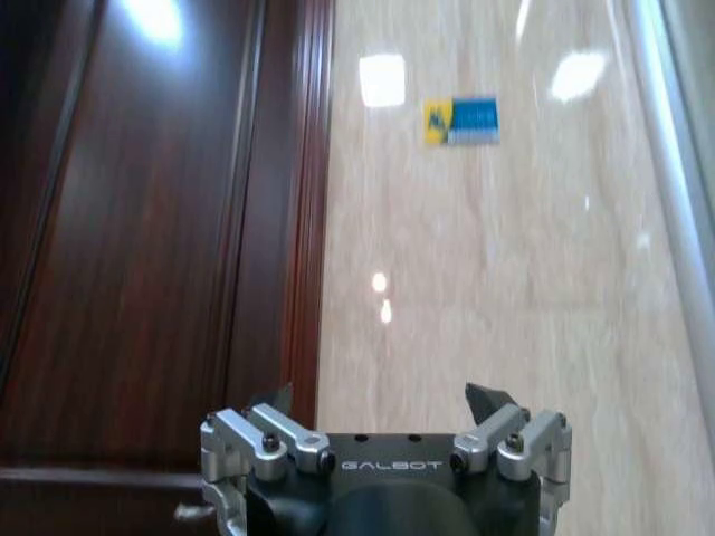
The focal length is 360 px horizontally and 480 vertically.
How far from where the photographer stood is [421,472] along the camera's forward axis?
129mm

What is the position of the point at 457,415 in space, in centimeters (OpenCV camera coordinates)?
(14.8, 16.6, 55.0)

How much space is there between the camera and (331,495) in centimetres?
12.2

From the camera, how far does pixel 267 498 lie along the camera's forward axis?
0.122 meters

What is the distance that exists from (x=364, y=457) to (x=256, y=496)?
40 mm

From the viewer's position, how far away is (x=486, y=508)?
0.395 ft

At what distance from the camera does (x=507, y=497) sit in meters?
0.123

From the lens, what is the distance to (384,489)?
4.73 inches

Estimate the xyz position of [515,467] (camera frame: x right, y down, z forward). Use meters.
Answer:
(0.055, 0.053, 0.128)

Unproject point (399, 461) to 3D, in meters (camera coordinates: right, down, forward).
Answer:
(0.014, 0.053, 0.135)

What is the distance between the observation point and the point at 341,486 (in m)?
0.124

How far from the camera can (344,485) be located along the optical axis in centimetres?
12.5

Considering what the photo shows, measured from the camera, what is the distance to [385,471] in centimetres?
12.9
